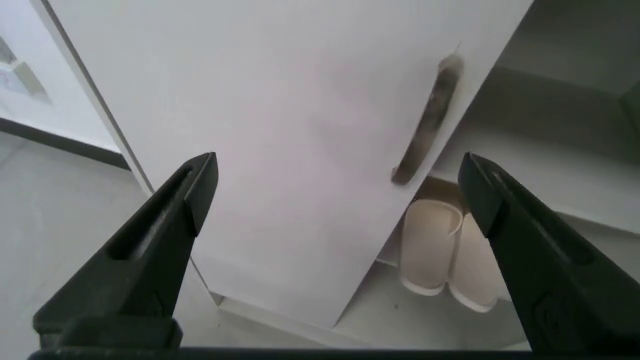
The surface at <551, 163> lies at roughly 34 centimeters from the camera.
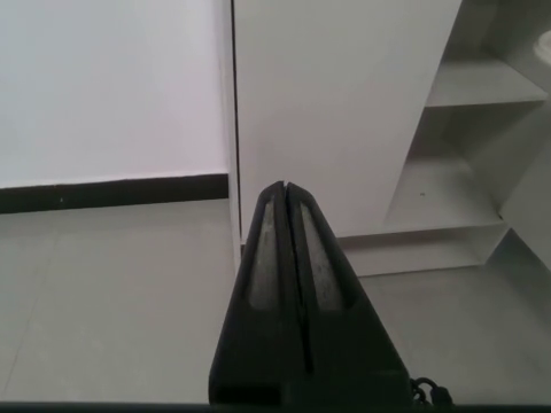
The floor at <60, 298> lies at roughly 64 centimeters from the camera.
